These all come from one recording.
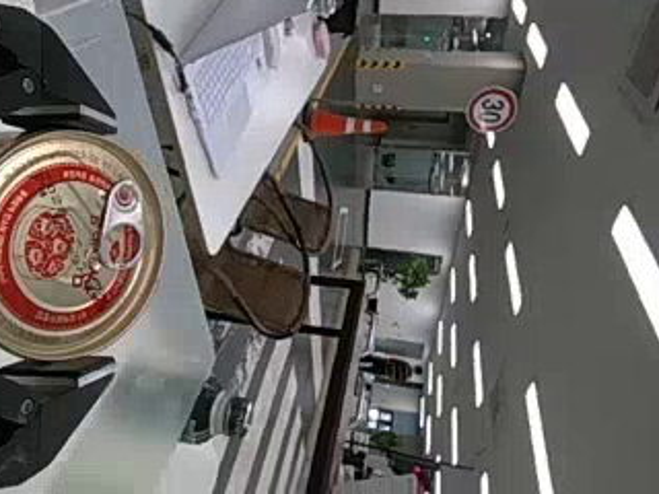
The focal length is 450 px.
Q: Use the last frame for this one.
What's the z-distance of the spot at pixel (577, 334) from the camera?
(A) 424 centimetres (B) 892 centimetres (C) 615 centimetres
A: (A) 424 centimetres
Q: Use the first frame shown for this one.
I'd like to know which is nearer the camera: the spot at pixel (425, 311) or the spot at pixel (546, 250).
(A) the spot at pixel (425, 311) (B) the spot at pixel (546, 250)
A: (B) the spot at pixel (546, 250)
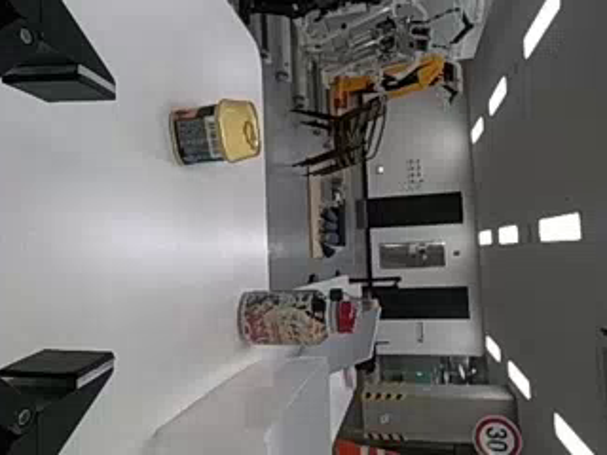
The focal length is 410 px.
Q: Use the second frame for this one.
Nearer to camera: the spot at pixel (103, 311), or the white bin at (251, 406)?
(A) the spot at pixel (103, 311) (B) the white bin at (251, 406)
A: (A) the spot at pixel (103, 311)
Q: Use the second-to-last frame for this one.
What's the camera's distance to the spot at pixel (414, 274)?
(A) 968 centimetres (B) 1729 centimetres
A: (A) 968 centimetres
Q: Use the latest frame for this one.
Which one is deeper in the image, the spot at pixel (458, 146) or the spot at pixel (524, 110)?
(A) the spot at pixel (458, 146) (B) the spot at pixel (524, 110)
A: (A) the spot at pixel (458, 146)
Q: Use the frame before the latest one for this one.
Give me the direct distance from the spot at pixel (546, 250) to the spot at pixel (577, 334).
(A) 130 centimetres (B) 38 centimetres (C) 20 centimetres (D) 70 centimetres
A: (A) 130 centimetres
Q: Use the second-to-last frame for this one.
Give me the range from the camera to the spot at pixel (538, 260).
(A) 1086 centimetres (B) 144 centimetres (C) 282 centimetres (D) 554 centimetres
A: (D) 554 centimetres
